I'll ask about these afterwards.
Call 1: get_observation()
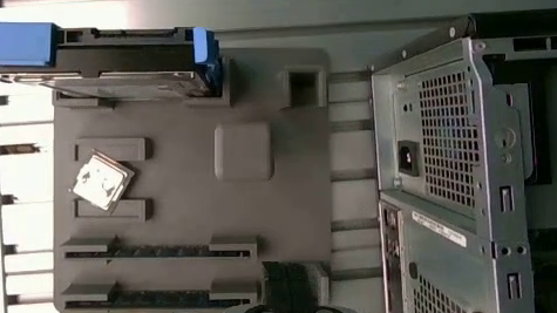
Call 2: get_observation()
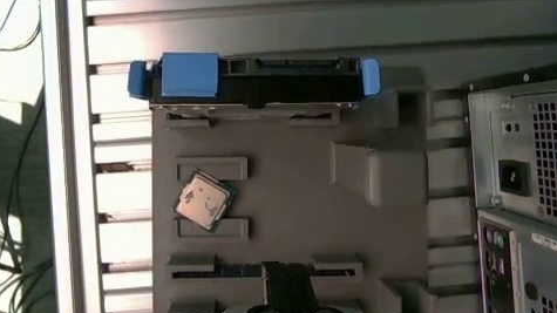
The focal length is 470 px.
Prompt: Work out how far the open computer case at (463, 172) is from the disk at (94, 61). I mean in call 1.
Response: approx 8 inches

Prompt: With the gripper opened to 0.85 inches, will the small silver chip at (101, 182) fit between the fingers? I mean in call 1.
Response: No.

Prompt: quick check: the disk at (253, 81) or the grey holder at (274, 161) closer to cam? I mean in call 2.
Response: The disk is closer to the camera.

